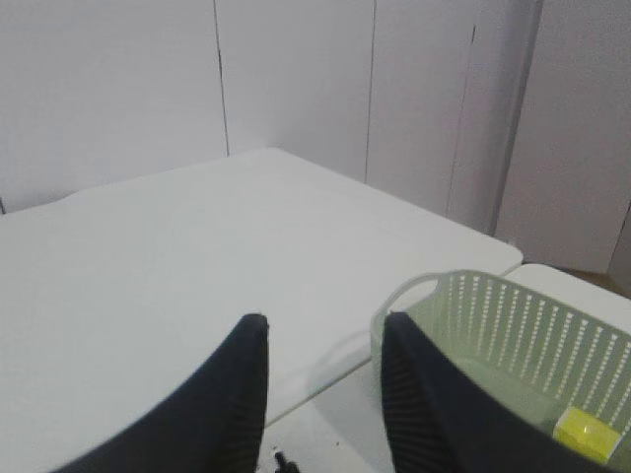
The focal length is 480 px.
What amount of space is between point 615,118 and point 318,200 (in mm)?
1180

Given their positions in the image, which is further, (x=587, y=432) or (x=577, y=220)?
(x=577, y=220)

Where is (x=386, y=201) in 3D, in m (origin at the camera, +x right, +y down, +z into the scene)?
(0.114, -0.030, 0.778)

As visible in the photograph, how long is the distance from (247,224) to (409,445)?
621 mm

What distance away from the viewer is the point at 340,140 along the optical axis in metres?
1.132

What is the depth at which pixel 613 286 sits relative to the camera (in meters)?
1.656

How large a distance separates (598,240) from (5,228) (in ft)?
5.552

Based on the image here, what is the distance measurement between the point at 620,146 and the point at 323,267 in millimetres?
1330

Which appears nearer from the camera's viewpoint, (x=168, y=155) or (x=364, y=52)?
(x=168, y=155)

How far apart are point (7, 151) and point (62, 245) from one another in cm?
19.6

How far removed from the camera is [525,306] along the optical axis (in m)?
0.416

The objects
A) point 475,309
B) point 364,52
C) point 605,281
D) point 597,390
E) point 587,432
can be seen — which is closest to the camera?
point 587,432

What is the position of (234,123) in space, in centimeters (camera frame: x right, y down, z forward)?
(-15.7, -18.6, 93.4)

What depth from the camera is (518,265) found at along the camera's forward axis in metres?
0.622

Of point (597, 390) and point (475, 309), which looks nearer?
point (597, 390)

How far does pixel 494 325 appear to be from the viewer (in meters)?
0.437

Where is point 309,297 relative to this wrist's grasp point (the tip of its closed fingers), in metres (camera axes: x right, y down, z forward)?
(-0.010, 0.055, 0.427)

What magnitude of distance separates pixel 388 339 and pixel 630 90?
167.0 centimetres

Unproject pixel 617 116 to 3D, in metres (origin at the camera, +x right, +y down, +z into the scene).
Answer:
(0.912, -0.313, 1.480)

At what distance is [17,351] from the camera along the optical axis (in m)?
0.464

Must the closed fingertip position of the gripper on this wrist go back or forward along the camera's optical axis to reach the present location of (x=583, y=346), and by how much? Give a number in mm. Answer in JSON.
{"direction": "forward", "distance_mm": 267}

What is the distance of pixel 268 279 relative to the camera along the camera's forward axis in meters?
0.577

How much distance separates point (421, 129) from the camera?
1.314m

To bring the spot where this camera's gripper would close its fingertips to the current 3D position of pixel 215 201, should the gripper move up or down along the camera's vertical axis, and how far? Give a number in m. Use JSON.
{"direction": "up", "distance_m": 0.061}

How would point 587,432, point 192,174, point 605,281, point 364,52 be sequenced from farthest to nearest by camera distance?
1. point 605,281
2. point 364,52
3. point 192,174
4. point 587,432

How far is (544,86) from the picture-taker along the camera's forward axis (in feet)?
4.966

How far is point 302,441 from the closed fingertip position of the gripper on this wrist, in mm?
299
